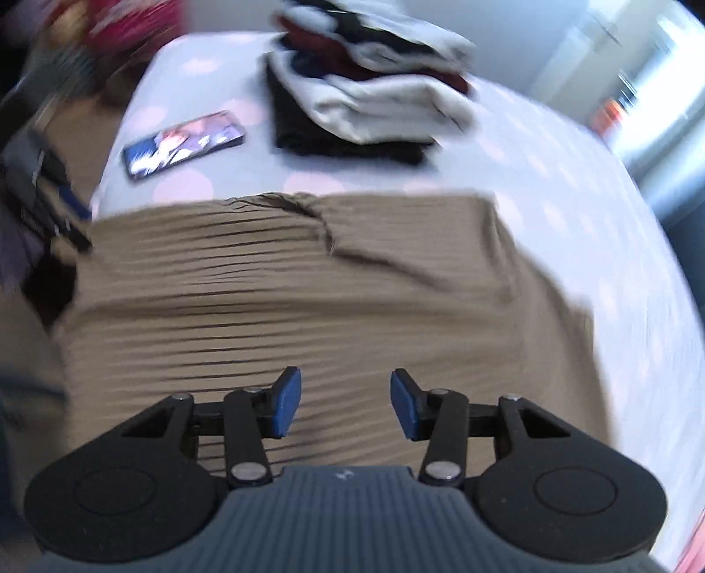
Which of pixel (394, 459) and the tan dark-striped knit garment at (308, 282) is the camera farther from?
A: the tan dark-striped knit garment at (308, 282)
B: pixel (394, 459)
A: the tan dark-striped knit garment at (308, 282)
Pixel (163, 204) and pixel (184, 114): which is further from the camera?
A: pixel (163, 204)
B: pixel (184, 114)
B: pixel (184, 114)
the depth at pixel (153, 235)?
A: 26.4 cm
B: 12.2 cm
A: 26.4 cm
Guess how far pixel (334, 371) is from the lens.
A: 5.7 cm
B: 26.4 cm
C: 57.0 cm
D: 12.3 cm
B: 26.4 cm
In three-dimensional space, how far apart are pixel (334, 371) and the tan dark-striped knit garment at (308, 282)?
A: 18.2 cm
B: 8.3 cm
B: 8.3 cm
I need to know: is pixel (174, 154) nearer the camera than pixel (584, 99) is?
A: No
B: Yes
B: Yes
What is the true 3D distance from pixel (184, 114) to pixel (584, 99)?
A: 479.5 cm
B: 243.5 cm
B: 243.5 cm
